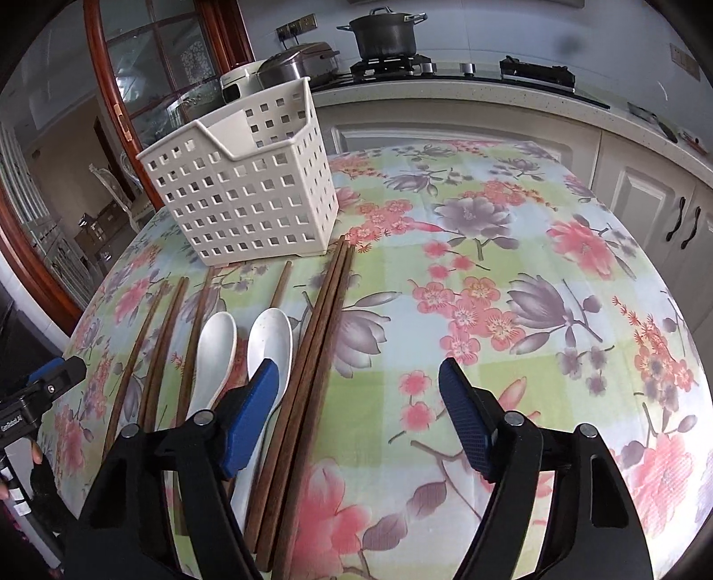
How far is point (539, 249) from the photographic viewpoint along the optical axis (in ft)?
0.658

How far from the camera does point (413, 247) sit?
22.9cm

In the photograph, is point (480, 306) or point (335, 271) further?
point (335, 271)

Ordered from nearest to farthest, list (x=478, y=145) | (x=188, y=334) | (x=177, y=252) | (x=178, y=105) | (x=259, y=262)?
1. (x=188, y=334)
2. (x=259, y=262)
3. (x=177, y=252)
4. (x=478, y=145)
5. (x=178, y=105)

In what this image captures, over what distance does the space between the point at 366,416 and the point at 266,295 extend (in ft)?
0.437

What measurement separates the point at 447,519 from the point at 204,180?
0.281 metres

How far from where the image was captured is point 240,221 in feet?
0.712

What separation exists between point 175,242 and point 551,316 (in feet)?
1.527

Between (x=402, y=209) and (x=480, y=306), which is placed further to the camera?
(x=402, y=209)

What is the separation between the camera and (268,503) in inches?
4.35

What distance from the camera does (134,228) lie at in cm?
182.3

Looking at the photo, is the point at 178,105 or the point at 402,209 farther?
the point at 178,105

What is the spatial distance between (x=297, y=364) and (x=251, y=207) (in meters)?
0.131

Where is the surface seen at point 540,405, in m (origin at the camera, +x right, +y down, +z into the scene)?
(0.104, 0.063, 0.123)

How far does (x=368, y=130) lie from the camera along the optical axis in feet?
2.055

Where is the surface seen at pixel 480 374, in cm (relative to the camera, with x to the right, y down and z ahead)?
(7.1, 4.7, 14.6)

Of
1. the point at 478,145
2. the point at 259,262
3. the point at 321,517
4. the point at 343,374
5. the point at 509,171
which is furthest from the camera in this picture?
the point at 478,145

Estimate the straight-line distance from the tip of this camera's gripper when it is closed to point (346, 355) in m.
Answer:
0.045

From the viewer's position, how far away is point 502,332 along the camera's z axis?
0.160 m

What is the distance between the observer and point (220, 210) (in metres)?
0.208

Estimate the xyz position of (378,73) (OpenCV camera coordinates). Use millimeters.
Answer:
(61, -687, 651)

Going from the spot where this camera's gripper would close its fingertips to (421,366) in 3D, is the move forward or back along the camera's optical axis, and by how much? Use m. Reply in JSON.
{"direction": "forward", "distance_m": 0.029}

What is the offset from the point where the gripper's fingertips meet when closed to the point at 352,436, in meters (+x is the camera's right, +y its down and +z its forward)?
(-0.004, 0.041, 0.008)

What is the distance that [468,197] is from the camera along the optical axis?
0.885 feet

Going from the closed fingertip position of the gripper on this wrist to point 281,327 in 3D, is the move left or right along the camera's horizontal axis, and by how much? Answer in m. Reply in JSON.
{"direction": "left", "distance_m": 0.049}

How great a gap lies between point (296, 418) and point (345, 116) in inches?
28.27

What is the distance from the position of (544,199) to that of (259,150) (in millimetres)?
294
